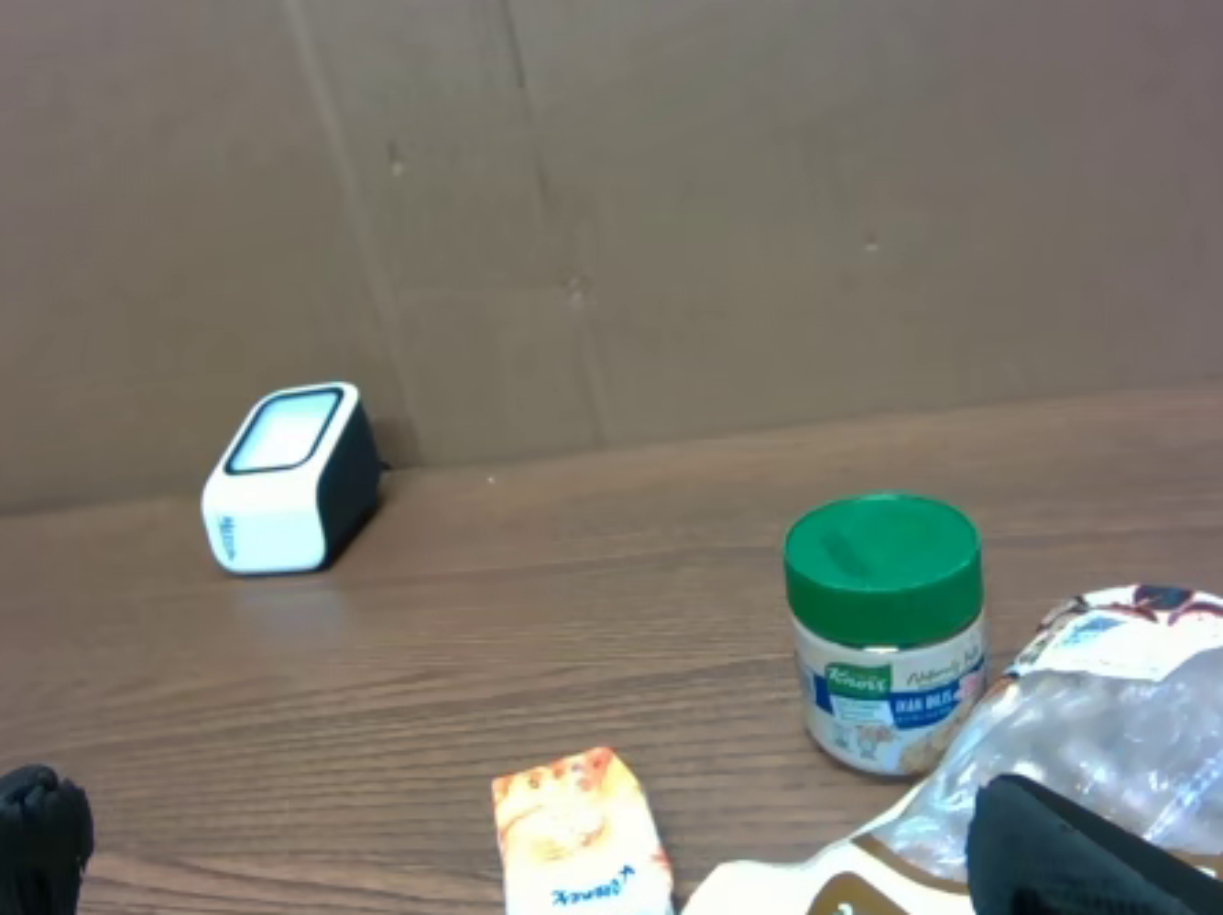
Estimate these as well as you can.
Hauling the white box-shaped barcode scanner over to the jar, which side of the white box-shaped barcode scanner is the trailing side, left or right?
left

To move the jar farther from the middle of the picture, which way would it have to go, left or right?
right

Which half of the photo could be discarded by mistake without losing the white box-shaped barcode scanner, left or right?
right

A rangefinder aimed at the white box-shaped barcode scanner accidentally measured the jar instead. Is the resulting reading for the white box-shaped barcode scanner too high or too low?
too low

